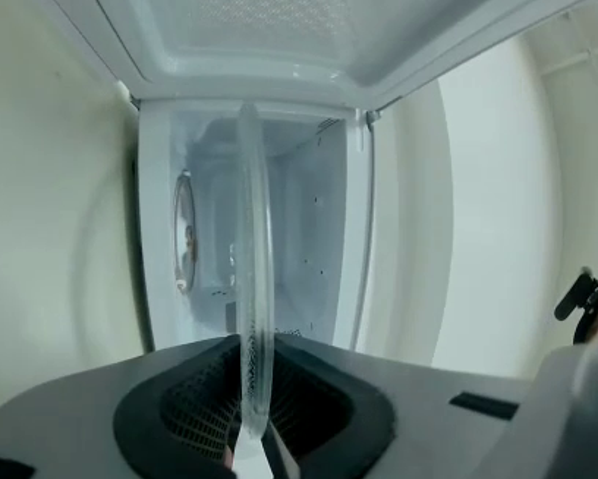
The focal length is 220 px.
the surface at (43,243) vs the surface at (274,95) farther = surface at (274,95)
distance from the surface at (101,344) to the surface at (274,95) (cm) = 26.7
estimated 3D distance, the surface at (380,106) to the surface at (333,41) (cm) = 9.2
